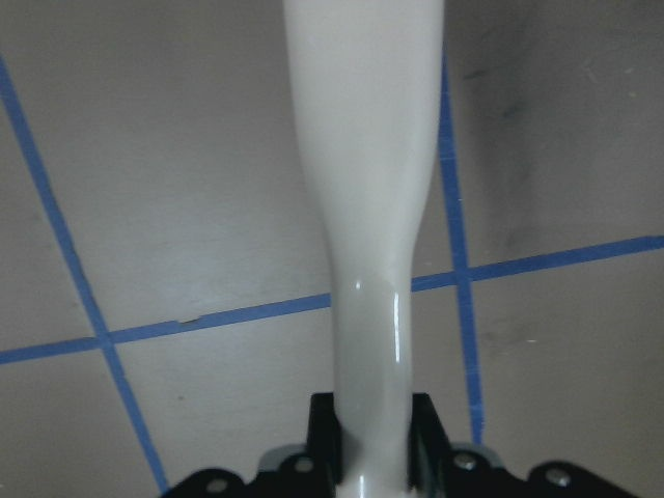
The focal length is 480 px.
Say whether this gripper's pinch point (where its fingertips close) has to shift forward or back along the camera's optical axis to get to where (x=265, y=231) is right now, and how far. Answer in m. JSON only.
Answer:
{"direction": "forward", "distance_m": 0.140}

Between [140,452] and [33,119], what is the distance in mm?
248

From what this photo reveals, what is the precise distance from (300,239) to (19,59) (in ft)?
0.616

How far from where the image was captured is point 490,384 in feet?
1.101

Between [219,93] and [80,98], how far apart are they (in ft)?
0.264

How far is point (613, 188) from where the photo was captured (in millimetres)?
284

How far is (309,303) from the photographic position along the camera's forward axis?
0.317m

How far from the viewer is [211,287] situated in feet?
1.035

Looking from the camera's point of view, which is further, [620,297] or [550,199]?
[620,297]

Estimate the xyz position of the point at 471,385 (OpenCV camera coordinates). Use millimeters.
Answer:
(96, 94, 336)

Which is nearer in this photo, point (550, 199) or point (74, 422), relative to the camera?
point (550, 199)

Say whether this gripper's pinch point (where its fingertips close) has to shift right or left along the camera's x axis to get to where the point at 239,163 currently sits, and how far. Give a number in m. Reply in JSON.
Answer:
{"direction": "left", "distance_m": 0.068}

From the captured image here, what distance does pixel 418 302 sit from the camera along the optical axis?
31.5 centimetres

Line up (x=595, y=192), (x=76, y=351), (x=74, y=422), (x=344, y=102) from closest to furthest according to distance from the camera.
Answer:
(x=344, y=102)
(x=595, y=192)
(x=76, y=351)
(x=74, y=422)

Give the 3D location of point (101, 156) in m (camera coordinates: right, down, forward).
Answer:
(-0.138, -0.056, 0.286)

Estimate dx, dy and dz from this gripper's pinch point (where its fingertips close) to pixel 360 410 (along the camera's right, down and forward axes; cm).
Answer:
(-0.5, -1.3, -2.4)

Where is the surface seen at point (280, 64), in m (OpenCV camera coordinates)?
(-0.029, -0.103, 0.265)

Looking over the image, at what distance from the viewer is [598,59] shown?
260mm

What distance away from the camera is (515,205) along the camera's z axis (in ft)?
0.951

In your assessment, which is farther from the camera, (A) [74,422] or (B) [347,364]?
(A) [74,422]

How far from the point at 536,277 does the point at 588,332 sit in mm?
56

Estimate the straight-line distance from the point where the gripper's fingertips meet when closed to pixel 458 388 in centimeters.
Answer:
19.6

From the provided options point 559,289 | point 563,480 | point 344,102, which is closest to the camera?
point 563,480

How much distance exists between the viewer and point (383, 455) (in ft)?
0.445

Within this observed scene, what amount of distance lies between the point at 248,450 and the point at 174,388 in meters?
0.074

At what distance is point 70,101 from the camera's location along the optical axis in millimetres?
276

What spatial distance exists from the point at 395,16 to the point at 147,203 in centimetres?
21.9
